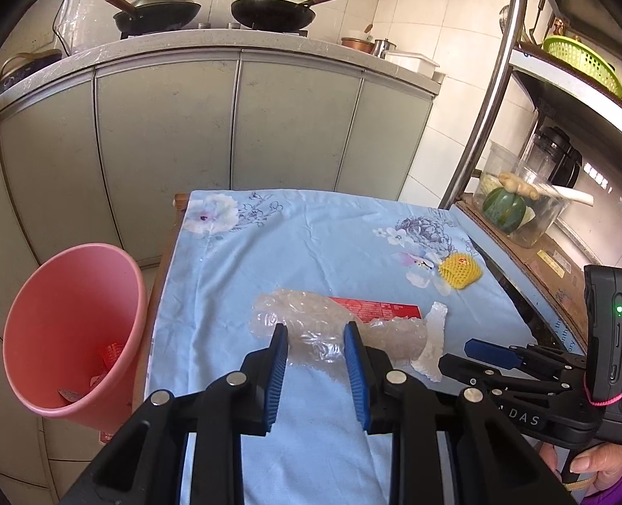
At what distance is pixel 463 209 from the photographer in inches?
18.59

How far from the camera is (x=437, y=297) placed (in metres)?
0.31

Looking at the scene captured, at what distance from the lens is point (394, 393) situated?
0.07 metres

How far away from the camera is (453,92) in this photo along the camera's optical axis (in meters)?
0.75

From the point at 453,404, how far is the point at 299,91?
788mm

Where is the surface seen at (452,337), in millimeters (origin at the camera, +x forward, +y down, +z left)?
(260, 100, -169)

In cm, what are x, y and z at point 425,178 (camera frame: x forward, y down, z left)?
(100.4, -32.8, -49.5)

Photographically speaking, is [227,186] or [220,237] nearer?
[220,237]

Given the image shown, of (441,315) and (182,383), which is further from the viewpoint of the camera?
(441,315)

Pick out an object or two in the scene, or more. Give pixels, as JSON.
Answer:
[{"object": "pink bin", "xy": [73, 329]}]

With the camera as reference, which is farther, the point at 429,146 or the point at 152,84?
the point at 429,146

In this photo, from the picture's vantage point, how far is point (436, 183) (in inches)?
37.83

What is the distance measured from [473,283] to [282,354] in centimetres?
35.8

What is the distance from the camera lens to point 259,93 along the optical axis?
1.989ft

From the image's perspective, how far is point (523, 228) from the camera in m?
0.39

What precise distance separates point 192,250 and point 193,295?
0.07 meters

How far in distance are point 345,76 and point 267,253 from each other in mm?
674

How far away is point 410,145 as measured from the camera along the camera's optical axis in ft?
3.18
